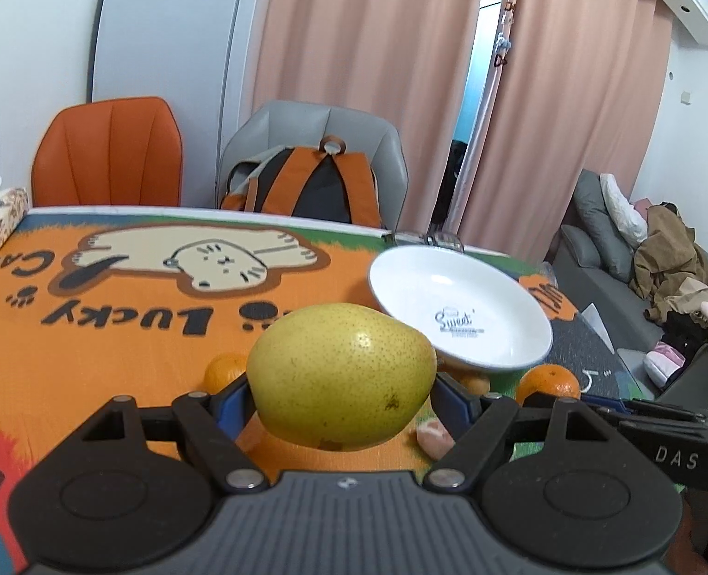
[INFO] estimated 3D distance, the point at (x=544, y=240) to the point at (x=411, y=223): 3 ft
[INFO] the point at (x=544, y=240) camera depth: 6 ft
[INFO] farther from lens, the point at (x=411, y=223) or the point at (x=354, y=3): the point at (x=411, y=223)
